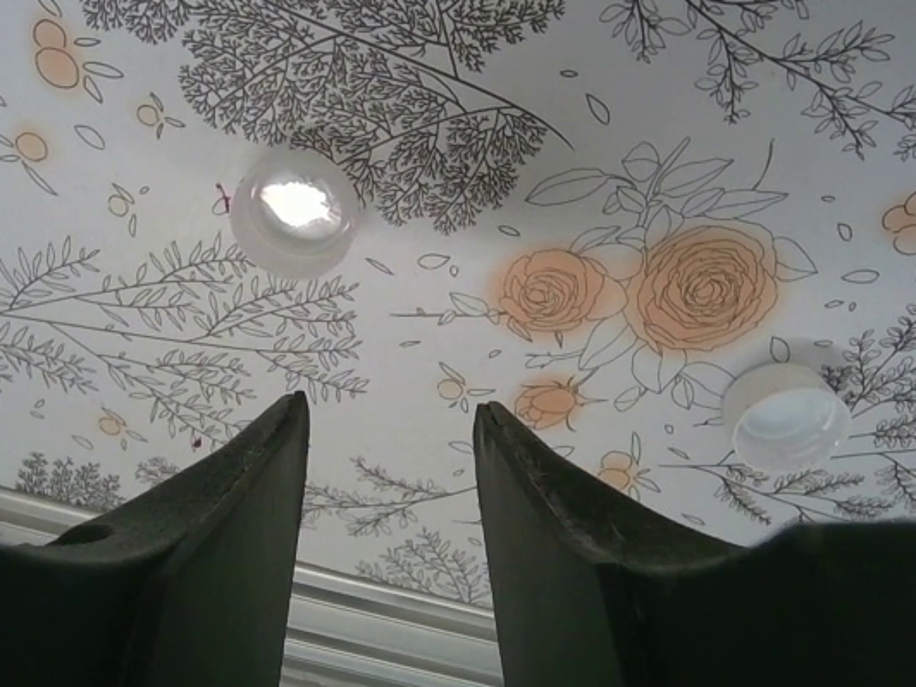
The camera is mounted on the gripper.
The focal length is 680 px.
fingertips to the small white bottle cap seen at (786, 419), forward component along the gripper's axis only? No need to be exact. 2 cm
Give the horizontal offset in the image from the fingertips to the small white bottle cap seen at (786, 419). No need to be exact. 11 cm right
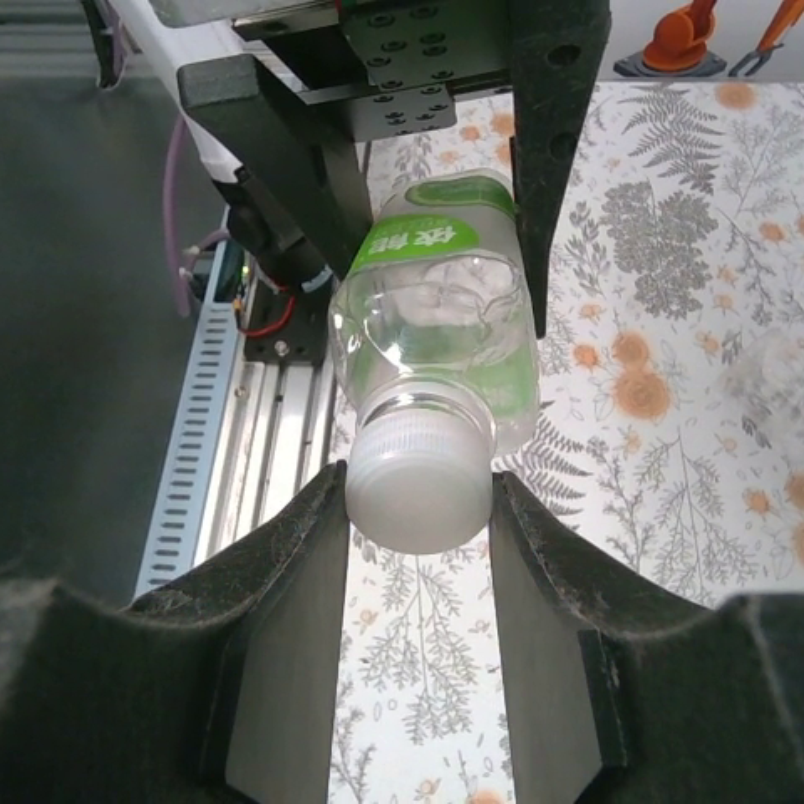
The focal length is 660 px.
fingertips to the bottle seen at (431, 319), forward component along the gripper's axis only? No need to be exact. 4 cm
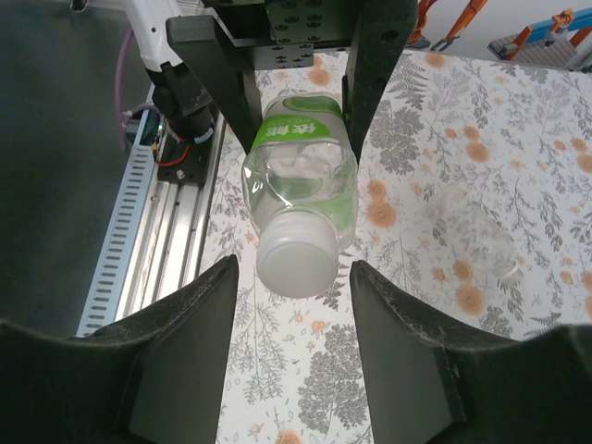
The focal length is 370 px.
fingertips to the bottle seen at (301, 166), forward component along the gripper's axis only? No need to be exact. 5 cm
